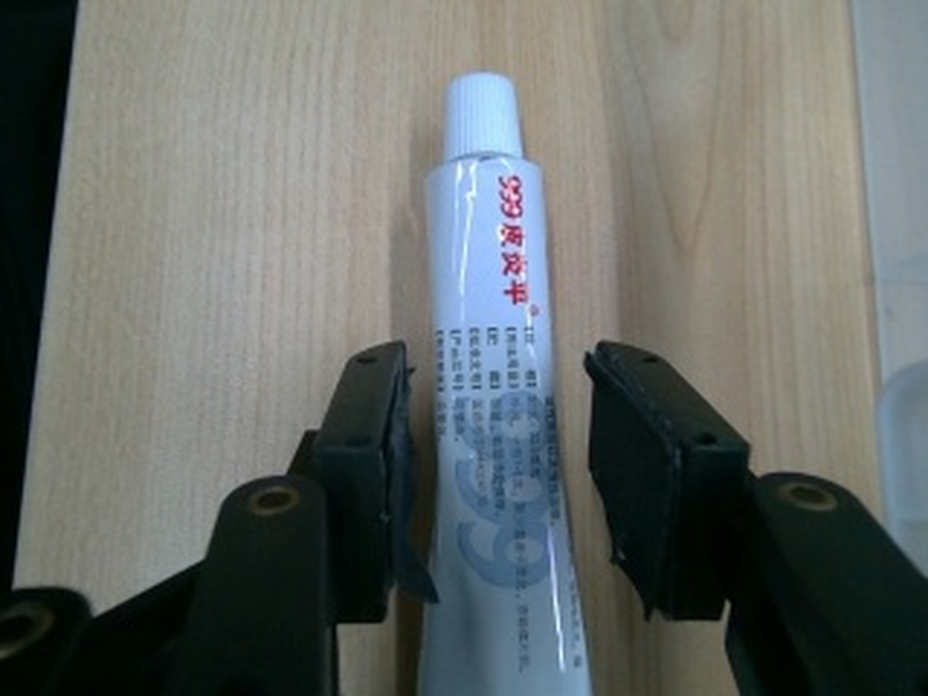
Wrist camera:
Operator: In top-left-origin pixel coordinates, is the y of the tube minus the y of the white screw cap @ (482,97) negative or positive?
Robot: positive
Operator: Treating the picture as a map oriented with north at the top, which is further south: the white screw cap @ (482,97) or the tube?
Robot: the tube
